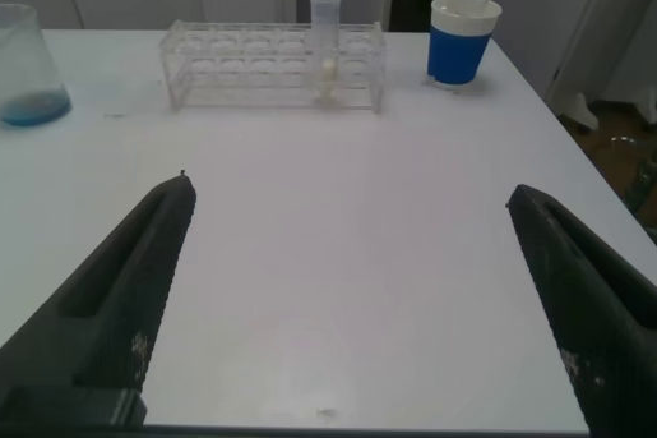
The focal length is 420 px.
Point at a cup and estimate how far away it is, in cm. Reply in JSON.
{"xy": [466, 14], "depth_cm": 48.5}
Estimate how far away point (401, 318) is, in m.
0.279
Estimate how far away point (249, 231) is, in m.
0.336
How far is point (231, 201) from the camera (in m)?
0.361
